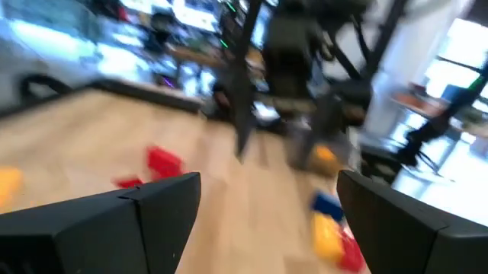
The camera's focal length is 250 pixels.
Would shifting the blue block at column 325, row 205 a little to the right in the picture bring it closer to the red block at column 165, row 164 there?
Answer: No.
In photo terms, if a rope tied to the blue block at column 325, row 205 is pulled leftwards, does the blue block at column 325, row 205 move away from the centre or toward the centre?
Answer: Toward the centre.
